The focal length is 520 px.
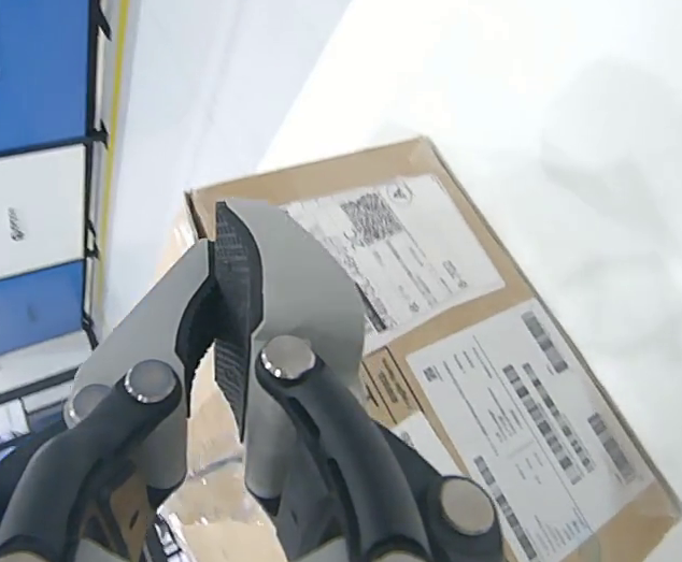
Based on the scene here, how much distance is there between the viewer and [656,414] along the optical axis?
0.285 meters

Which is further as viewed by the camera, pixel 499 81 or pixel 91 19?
pixel 91 19

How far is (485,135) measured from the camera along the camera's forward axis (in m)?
0.303

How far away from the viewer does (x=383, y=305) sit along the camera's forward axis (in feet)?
0.810

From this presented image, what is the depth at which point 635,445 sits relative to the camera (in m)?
0.277

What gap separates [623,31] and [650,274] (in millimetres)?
108

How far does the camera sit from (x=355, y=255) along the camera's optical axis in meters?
0.251

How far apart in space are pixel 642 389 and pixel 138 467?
0.889ft

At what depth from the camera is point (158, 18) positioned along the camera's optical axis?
6.536ft

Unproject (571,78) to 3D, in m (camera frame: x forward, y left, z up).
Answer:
(0.255, -0.106, 0.091)

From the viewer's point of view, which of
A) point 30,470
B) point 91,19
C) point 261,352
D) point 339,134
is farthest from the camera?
point 91,19

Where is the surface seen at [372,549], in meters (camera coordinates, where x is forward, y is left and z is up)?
(0.069, -0.003, -0.033)

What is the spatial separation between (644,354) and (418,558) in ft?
0.817

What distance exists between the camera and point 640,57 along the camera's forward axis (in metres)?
0.231

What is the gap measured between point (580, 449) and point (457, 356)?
0.067 metres

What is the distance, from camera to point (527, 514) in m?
0.235

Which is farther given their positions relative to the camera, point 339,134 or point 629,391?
point 339,134

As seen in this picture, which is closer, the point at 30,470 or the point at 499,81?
the point at 30,470

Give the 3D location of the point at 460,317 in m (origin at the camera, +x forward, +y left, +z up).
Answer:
(0.263, -0.052, -0.021)

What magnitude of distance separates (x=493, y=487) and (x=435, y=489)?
0.554ft

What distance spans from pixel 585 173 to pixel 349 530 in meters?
0.240

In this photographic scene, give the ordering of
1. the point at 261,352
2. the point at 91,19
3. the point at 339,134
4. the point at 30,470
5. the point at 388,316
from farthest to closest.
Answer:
the point at 91,19 → the point at 339,134 → the point at 388,316 → the point at 261,352 → the point at 30,470

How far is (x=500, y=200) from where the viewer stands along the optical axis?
31.0 cm
